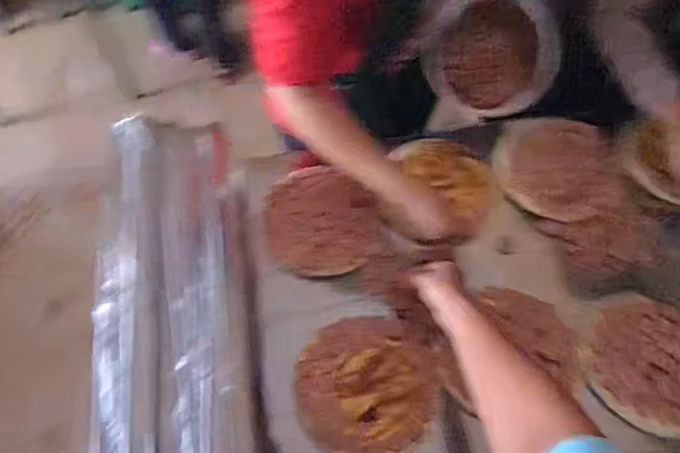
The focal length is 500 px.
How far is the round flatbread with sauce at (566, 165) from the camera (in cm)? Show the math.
Opposite edges: (493, 170), (621, 170)
Real size: about 21.5 cm
Apparent size = 621 - 493 = 128 px
Distance from the camera = focal length * real size / apparent size = 500 * 21.5 / 128 = 84.0 cm
